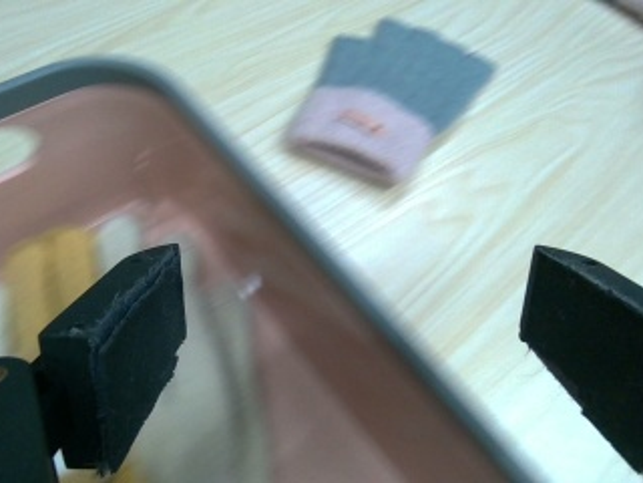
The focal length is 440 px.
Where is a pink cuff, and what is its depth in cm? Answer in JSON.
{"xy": [352, 129], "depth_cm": 25.9}
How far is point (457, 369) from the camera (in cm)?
21.9
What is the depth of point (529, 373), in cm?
22.2
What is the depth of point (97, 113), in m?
0.184
